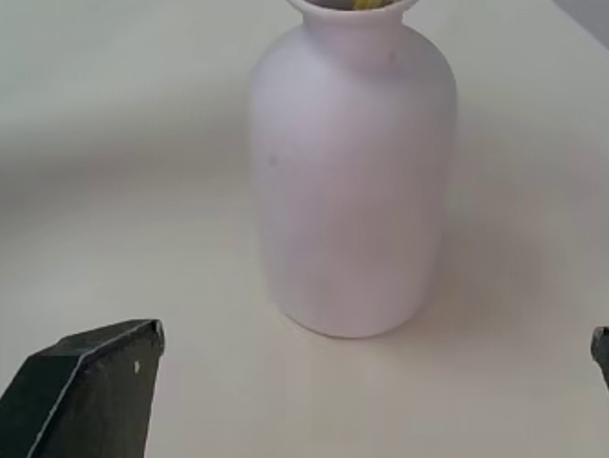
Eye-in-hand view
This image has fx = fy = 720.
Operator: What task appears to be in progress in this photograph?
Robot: A gripper appears to be positioned around a pale vase, possibly in order to grasp it.
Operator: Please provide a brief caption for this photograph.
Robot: Pale vase between two dark gripper fingers
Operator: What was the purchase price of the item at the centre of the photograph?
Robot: The photograph cannot show its price.
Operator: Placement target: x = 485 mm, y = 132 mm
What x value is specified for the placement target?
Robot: The specified x value is 485 mm.
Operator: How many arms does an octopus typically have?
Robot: Eight arms
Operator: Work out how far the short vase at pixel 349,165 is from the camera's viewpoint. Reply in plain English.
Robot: In this image, the depth of the short vase at pixel 349,165 is roughly 0.241 meters.
